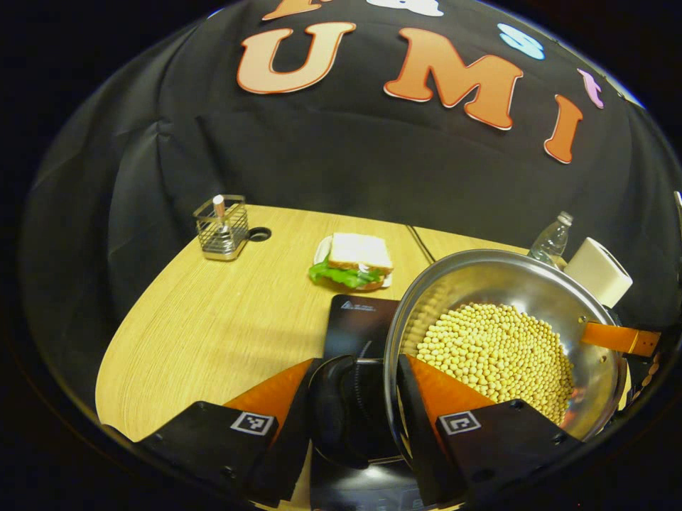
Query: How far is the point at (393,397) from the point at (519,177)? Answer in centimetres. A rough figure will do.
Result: I'd say 65 cm.
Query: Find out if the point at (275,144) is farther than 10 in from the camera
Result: yep
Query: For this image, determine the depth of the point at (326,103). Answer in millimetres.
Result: Its depth is about 386 mm.
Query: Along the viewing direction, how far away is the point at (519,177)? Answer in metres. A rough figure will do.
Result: Maybe 0.43 m.
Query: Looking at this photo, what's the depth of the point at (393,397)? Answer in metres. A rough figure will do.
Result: About 0.09 m from the camera.
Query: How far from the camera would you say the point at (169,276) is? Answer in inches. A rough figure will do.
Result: I'd say 12 in.
